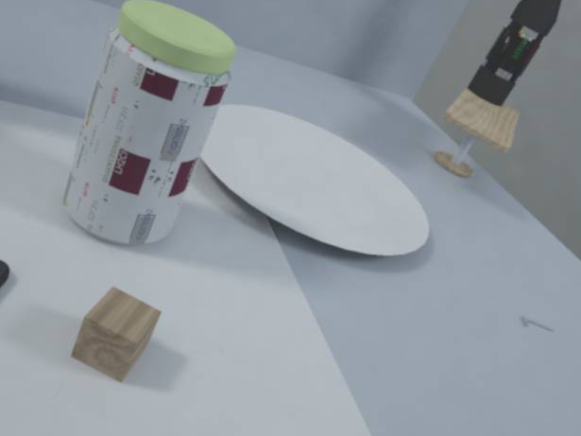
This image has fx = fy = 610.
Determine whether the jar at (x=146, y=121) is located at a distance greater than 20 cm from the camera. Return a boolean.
true
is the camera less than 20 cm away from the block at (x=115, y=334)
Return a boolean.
false
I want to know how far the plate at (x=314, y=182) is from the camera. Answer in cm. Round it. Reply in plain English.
64 cm from the camera.
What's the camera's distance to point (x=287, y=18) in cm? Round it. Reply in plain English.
About 95 cm from the camera.
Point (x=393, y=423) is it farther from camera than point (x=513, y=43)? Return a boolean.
false
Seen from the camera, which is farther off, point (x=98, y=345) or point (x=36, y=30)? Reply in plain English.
I'd go with point (x=36, y=30).
